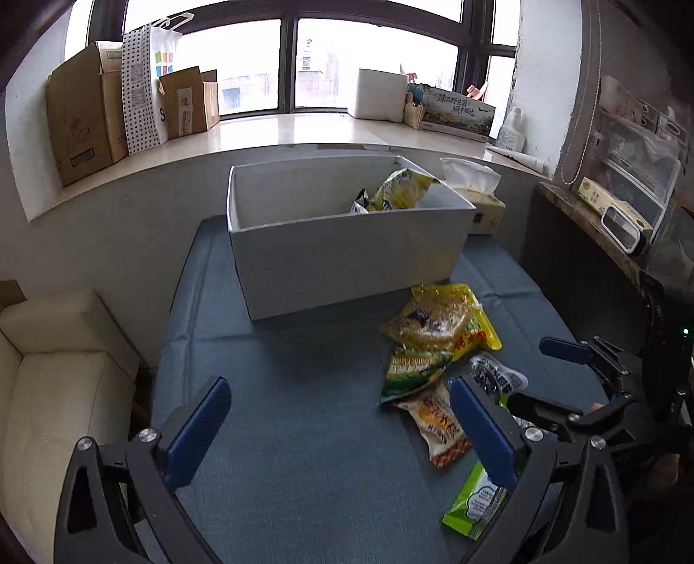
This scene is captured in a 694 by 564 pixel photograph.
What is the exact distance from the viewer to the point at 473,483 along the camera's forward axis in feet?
0.567

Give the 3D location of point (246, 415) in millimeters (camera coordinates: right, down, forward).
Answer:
(-89, 107, 221)

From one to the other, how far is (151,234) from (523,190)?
932 mm

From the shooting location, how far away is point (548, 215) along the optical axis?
0.649m

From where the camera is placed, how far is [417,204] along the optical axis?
0.406 meters

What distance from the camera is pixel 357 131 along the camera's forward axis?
534 millimetres

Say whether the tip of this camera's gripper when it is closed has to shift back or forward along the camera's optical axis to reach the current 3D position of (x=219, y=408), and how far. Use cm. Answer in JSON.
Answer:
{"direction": "back", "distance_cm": 3.6}

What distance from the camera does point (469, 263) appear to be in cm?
40.7

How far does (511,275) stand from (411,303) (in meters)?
0.236

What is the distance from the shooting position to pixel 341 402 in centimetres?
23.9

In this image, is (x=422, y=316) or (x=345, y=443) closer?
(x=345, y=443)

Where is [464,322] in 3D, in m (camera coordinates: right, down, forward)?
(0.135, 0.024, 0.273)

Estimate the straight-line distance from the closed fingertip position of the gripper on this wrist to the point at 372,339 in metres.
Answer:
0.165

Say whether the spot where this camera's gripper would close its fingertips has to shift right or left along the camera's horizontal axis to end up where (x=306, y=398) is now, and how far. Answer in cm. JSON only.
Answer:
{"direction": "left", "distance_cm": 3.4}

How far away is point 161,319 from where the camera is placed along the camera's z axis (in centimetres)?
62.3

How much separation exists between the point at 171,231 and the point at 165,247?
0.045m

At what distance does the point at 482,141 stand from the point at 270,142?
773 millimetres

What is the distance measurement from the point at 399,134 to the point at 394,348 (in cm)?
54.6

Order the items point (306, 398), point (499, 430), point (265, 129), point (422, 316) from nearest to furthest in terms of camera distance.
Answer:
point (499, 430), point (306, 398), point (422, 316), point (265, 129)

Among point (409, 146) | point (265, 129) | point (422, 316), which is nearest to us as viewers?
point (422, 316)

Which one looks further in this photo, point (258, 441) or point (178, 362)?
point (178, 362)

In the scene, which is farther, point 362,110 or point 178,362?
point 362,110

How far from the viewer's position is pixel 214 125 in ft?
2.128

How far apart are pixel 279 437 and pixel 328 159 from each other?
0.390 metres

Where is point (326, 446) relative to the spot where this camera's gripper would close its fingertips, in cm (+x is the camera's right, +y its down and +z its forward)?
(-1.4, 9.2, 7.8)

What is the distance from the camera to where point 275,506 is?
166 millimetres

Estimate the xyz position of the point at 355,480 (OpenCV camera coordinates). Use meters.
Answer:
(0.011, 0.152, 0.187)
